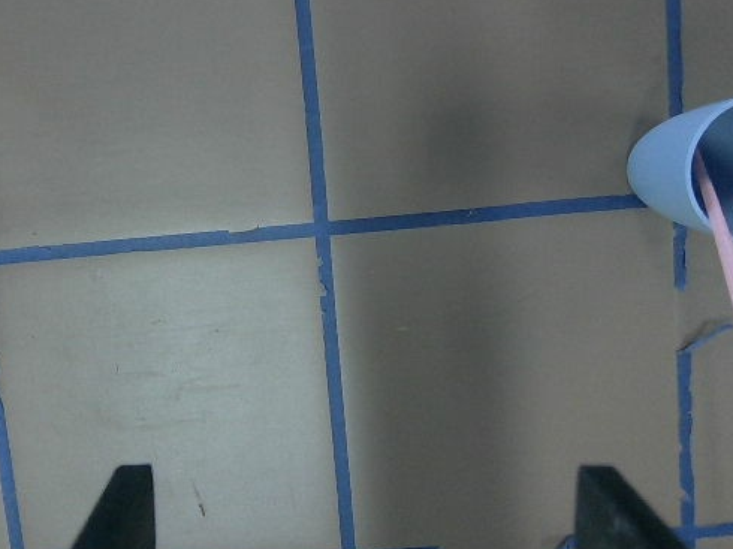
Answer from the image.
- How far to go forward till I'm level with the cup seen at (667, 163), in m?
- Around 0.233 metres forward.
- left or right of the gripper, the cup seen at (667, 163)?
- For the cup seen at (667, 163), it's right.
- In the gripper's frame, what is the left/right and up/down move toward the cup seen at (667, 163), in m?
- It's 0.189 metres right and 0.072 metres up.
